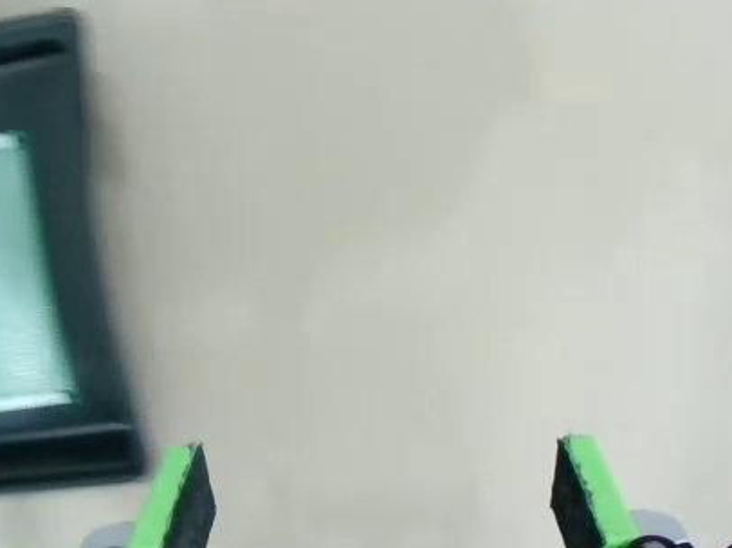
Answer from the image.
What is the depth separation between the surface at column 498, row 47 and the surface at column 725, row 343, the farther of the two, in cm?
Something like 8.1 cm.
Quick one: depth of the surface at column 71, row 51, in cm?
I'd estimate 19.9 cm.
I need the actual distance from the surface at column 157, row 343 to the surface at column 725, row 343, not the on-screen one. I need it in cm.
~31.7 cm
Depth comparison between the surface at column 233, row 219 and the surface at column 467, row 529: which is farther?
That's the surface at column 467, row 529.
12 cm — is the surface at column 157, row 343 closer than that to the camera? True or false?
false
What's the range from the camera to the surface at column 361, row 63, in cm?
I'd estimate 25.8 cm.
